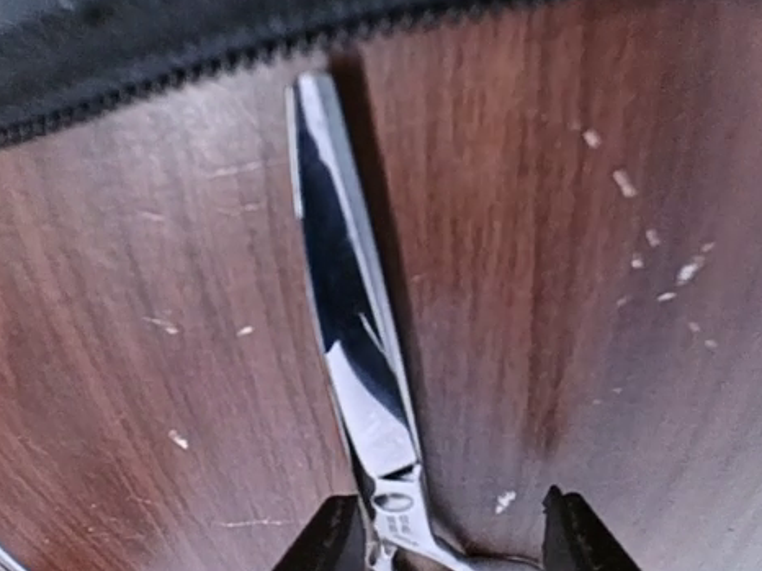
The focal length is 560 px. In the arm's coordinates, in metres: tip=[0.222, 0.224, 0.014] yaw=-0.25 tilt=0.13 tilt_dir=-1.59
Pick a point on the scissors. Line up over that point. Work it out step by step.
Scissors: pixel (350, 301)
Going straight down, the gripper lands at: (452, 491)
Error right in the image ≈ -0.013 m
Error up in the image ≈ 0.049 m
Image right, in the arm's axes = (cos(yaw), sin(yaw)) = (cos(-0.25), sin(-0.25)) = (0.969, -0.247)
Image up, in the arm's axes = (-sin(yaw), cos(yaw)) = (0.247, 0.969)
Move = error right * image right + error up * image up = -0.013 * (0.969, -0.247) + 0.049 * (0.247, 0.969) = (0.000, 0.051) m
Goal = tip + move = (0.222, 0.224) + (0.000, 0.051) = (0.222, 0.275) m
Distance to move = sqrt(0.000^2 + 0.051^2) = 0.051 m
Lined up before moving (within 0.02 m)? 0.051 >= 0.02, so no
